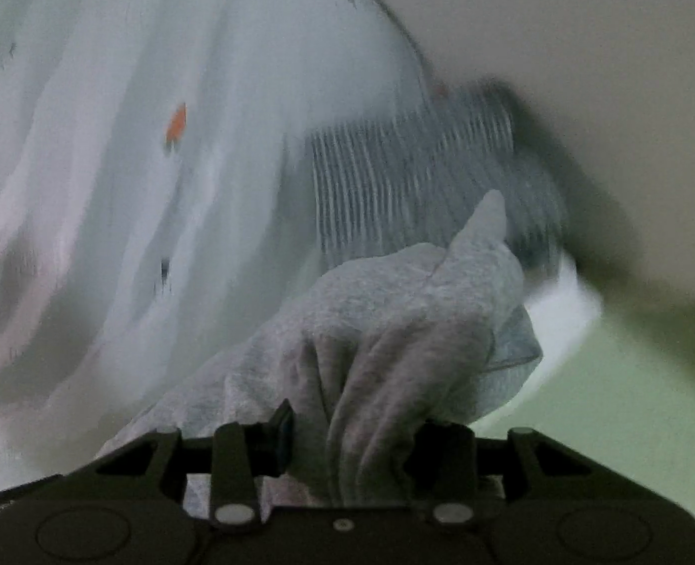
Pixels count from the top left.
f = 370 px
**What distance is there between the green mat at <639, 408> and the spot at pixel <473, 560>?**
37.3 cm

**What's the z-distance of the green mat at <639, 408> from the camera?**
27.3 cm

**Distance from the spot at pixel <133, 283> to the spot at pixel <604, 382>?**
59.8 cm

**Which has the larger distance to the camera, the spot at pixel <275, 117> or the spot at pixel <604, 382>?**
The spot at pixel <275, 117>

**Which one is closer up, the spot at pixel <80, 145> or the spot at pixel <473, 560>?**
The spot at pixel <473, 560>

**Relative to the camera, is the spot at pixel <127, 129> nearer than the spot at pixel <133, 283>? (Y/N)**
Y

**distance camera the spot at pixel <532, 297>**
40.6 cm

